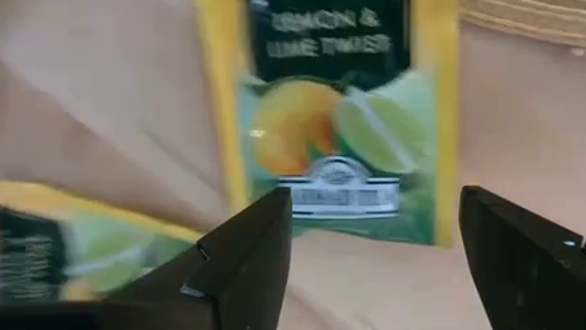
Operator: Depth check: is the spot at pixel (288, 209) in front of the spot at pixel (15, 206) from the camera's point of view?
Robot: Yes.
Operator: How far is the spot at pixel (267, 322) from where the picture was taken? Report lengths in mm.
Robot: 87
Operator: Which is farther away in this picture, the spot at pixel (215, 237) or the spot at pixel (39, 46)?
Robot: spot at pixel (39, 46)
Operator: Depth ordering question: the spot at pixel (489, 287) in front of the spot at pixel (501, 169) relative to the camera?
Robot: Yes.
Operator: Distance of the spot at pixel (267, 322) relative to the spot at pixel (489, 287)? Report lengths in mm.
Robot: 49
